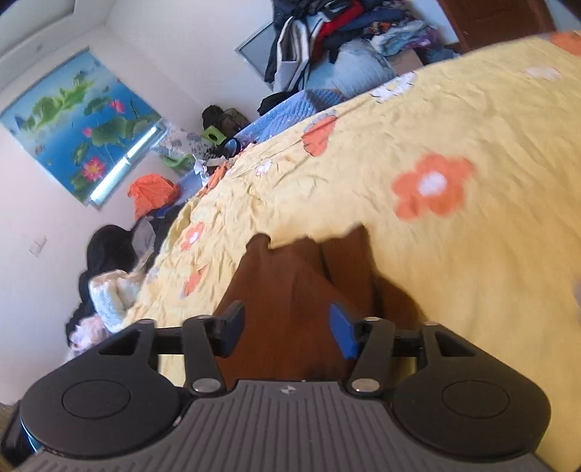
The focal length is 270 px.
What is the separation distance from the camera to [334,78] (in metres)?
1.529

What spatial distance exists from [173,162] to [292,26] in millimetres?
1629

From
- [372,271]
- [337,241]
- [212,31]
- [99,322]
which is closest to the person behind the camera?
[372,271]

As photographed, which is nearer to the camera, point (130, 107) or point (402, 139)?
point (402, 139)

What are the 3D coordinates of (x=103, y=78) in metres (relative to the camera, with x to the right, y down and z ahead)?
(-1.886, -1.699, 1.900)

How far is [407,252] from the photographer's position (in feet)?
0.754

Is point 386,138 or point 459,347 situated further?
point 386,138

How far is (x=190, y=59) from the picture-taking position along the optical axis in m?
2.252

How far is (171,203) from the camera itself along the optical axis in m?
1.455

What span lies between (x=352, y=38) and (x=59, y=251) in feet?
8.875

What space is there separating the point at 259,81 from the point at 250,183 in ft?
7.551

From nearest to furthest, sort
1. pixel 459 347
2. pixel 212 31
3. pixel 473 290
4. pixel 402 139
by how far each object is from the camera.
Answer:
pixel 459 347 < pixel 473 290 < pixel 402 139 < pixel 212 31

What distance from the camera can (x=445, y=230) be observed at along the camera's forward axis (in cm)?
21.2

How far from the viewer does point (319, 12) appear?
1.248m

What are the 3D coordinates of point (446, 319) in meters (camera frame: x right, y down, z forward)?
(0.116, 0.055, 0.169)

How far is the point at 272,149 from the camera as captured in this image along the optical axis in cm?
67.5

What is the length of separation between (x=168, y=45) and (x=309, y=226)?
9.962 feet

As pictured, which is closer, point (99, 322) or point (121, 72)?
point (99, 322)

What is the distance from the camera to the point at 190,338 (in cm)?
7.8

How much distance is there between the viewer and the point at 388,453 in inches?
1.44

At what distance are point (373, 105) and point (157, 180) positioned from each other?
1459 mm

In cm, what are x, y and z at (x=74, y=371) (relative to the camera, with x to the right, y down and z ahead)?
(-5.4, 3.2, 4.7)

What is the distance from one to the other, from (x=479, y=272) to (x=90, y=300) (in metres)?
1.332
